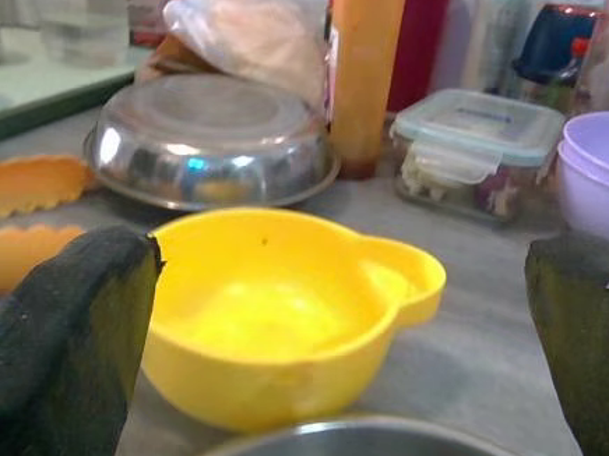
Input: How far off is the point at x=3, y=102 from whoever took this picture?
(a) 936 mm
(b) 471 mm
(c) 1861 mm
(d) 237 mm
Output: b
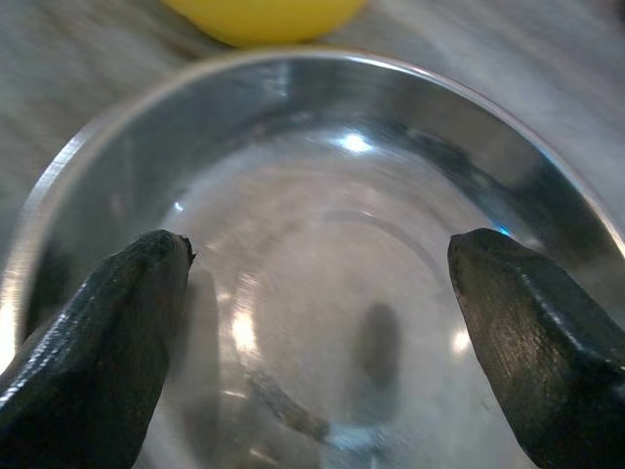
Input: How far off is the point at x=344, y=417 from whoever took this picture?
(a) 55 mm
(b) 13 mm
(c) 113 mm
(d) 26 mm
Output: c
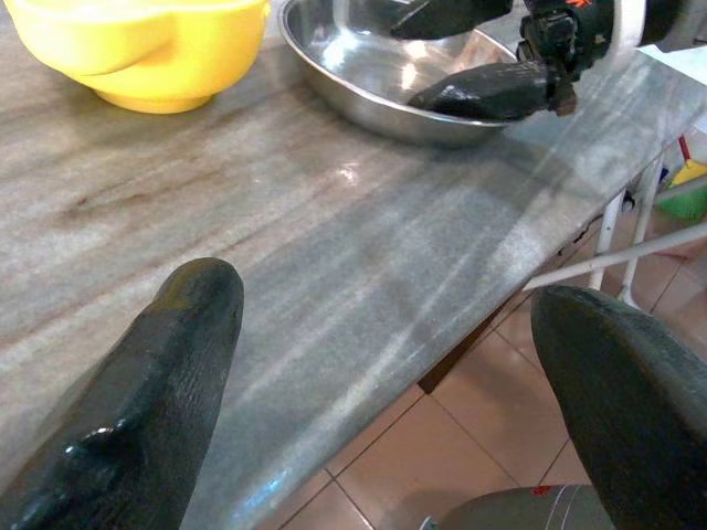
Input: How far off is the point at x=28, y=320 from whoever took this picture?
(a) 67 mm
(b) 130 mm
(c) 35 mm
Output: b
